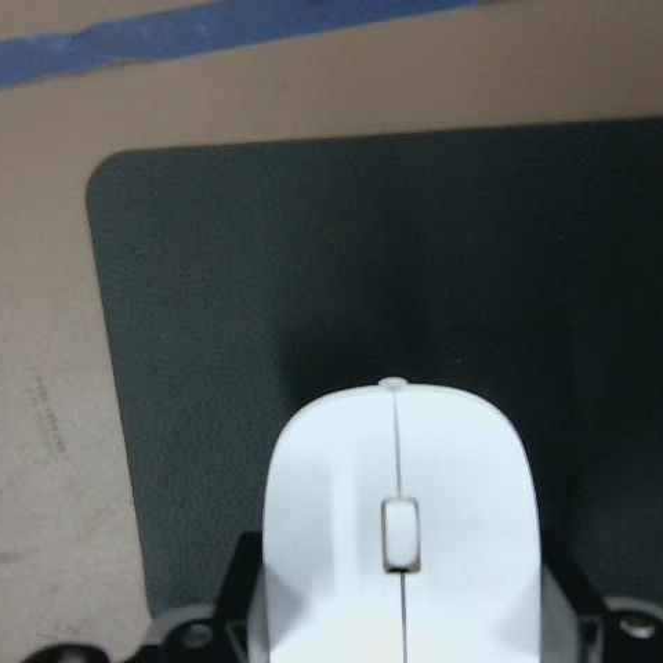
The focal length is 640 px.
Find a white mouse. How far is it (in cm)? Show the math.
Position in the image: (402, 555)
Opposite edges: (264, 520), (536, 520)
Apparent span = 536 − 264 = 272 px
Actual span ≈ 5.4 cm
Depth = focal length × actual span ÷ apparent span = 640 × 5.4 ÷ 272 = 12.7 cm
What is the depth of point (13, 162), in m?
0.145
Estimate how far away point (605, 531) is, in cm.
16.8
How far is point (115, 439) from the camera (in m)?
0.161
